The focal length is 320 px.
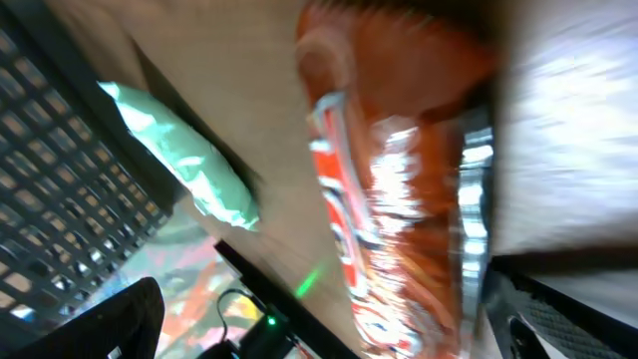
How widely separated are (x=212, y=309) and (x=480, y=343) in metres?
1.194

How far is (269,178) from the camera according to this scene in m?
0.183

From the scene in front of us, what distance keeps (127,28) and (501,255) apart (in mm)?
226

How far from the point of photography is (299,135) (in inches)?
4.94

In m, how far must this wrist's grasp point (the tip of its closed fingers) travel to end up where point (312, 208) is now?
0.074

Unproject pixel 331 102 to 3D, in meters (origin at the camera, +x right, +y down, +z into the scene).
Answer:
(0.003, -0.017, 0.071)

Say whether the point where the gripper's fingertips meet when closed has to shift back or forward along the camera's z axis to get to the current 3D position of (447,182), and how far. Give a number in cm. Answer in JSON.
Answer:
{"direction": "back", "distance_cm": 2.5}

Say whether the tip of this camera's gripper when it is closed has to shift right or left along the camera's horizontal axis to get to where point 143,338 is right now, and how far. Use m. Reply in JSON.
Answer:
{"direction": "left", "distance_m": 0.045}

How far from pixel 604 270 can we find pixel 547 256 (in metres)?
0.010

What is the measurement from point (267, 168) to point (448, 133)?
0.123m

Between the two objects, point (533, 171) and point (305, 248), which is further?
point (305, 248)

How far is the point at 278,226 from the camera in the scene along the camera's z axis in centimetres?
23.7

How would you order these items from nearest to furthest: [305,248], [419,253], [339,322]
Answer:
[419,253] < [305,248] < [339,322]

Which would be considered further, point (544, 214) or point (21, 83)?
point (21, 83)

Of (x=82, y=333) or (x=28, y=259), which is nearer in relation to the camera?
(x=82, y=333)

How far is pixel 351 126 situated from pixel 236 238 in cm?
39.2

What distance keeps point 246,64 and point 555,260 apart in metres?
0.112

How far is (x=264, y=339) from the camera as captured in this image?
443 millimetres

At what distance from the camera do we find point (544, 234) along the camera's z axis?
72 mm

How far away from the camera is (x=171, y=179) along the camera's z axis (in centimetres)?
49.3

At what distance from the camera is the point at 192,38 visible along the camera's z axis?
0.139 meters

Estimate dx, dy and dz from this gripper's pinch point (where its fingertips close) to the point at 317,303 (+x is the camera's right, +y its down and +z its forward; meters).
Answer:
(0.002, 0.088, 0.222)

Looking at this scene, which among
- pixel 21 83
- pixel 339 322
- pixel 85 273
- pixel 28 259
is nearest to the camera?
pixel 339 322

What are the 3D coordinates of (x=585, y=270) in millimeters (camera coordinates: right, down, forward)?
(60, 20, 71)

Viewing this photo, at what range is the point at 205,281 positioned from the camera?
3.675ft

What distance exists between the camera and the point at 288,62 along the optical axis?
0.100 metres

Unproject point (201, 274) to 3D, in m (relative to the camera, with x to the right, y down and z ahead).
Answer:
(-0.391, 0.331, 1.105)
